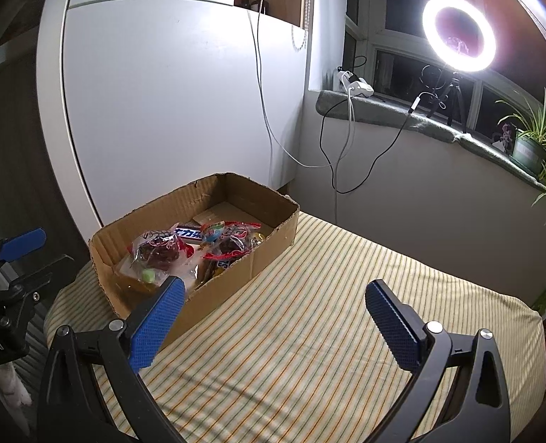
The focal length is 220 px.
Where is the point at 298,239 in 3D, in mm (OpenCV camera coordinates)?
(38, 27, 332)

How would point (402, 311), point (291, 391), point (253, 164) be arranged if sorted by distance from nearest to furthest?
point (402, 311), point (291, 391), point (253, 164)

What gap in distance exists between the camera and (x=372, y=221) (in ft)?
2.154

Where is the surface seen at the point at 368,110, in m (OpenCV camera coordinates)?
(0.260, -0.302, 0.501)

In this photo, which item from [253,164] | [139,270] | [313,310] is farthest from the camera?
[253,164]

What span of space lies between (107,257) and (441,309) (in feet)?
1.562

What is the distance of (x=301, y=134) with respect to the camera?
662mm

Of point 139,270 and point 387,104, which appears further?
point 387,104

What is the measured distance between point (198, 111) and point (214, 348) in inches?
14.44

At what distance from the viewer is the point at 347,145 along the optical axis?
588 mm

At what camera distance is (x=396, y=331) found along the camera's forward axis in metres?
0.070

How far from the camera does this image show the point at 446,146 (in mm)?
414

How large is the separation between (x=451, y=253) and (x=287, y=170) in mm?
614

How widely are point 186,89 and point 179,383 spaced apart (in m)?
0.407

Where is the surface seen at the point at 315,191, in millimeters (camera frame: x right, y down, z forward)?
(145, -103, 733)

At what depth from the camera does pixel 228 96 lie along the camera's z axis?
0.378m

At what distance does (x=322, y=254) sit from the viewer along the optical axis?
0.306m

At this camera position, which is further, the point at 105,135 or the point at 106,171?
the point at 106,171

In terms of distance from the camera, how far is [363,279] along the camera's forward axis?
27.1cm

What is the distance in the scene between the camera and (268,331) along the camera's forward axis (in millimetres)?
215

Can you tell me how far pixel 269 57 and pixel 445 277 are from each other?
57.1 cm

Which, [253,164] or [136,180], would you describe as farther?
[253,164]

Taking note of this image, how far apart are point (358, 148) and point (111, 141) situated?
594mm
